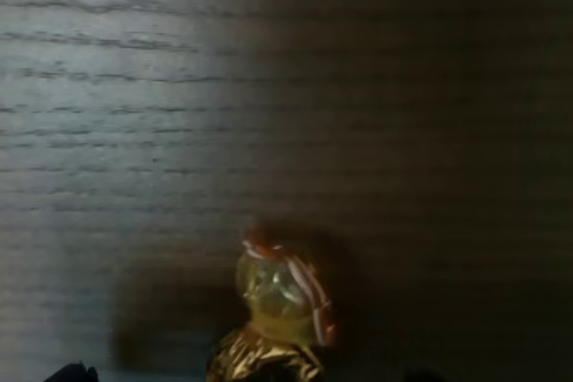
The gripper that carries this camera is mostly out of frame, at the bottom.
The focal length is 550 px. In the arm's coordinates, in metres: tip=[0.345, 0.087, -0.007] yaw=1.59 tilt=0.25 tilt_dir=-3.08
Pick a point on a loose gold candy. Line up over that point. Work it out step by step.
Loose gold candy: at (268, 377)
Spot straight below the gripper: (257, 369)
Gap right in the picture: about 0.002 m
Gap up in the picture: about 0.001 m
Picture right, in the arm's axes = (cos(yaw), sin(yaw)) = (cos(1.59), sin(1.59)) = (-0.019, 1.000)
Picture up, in the arm's axes = (-sin(yaw), cos(yaw)) = (-1.000, -0.019)
Move = gap right * picture right + gap up * picture up = 0.002 * (-0.019, 1.000) + 0.001 * (-1.000, -0.019) = (-0.001, 0.002) m
Goal = tip + move = (0.345, 0.087) + (-0.001, 0.002) = (0.344, 0.089) m
Length of the move = sqrt((-0.001)^2 + 0.002^2) = 0.002 m
Lined up to begin with (within 0.02 m)? 0.002 < 0.02, so yes
